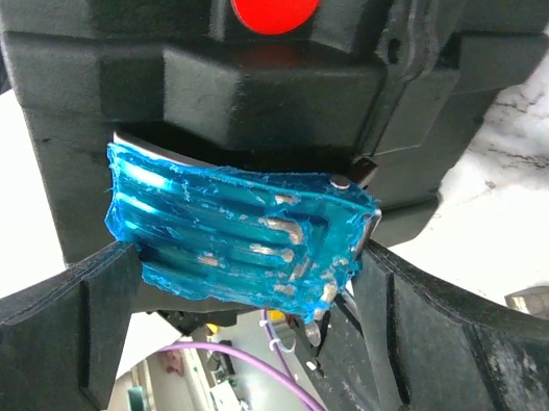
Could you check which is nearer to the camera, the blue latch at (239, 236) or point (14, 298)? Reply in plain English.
Of the blue latch at (239, 236) and point (14, 298), nearest the camera position is point (14, 298).

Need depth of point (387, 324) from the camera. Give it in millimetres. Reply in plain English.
Point (387, 324) appears at a camera distance of 105 millimetres.

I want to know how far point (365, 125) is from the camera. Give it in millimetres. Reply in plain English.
The camera is separated from point (365, 125) by 119 millimetres.

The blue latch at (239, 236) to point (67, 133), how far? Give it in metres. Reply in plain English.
The vector from the blue latch at (239, 236) to point (67, 133) has a length of 0.058 metres.

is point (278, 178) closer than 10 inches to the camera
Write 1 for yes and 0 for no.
1

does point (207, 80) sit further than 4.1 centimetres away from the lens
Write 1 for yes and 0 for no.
1

